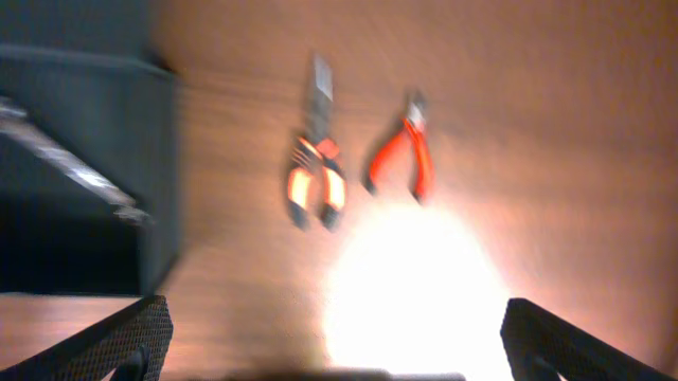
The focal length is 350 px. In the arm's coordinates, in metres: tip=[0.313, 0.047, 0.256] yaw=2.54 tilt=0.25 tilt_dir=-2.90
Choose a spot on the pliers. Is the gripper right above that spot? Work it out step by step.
Pliers: pixel (316, 149)
Going straight down, the gripper lands at: (293, 161)
Offset right in the picture ≈ 0.022 m
Offset up in the picture ≈ 0.012 m
Picture right, in the arm's axes = (cos(yaw), sin(yaw)) = (cos(2.54), sin(2.54)) = (-0.824, 0.566)
Picture up, in the arm's axes = (-sin(yaw), cos(yaw)) = (-0.566, -0.824)
Move = offset right × picture right + offset up × picture up = 0.022 × (-0.824, 0.566) + 0.012 × (-0.566, -0.824) = (-0.025, 0.003) m
New position = tip + move = (0.313, 0.047) + (-0.025, 0.003) = (0.288, 0.050) m
Distance to move = √((-0.025)² + 0.003²) = 0.025 m
Lined up (within 0.02 m)? 0.025 ≥ 0.02, so no
